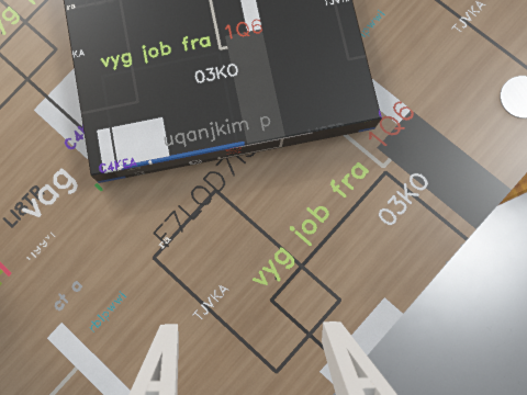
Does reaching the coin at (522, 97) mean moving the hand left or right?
Should be right.
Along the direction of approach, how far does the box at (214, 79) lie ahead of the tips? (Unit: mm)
It's 269 millimeters.
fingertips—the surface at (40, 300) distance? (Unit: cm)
My estimate: 28.1 centimeters.
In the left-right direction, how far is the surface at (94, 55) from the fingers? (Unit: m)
Approximately 0.070 meters left.
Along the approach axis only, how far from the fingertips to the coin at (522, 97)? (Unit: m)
About 0.270 meters along the axis.
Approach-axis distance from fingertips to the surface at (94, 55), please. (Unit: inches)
11.1 inches along the approach axis.
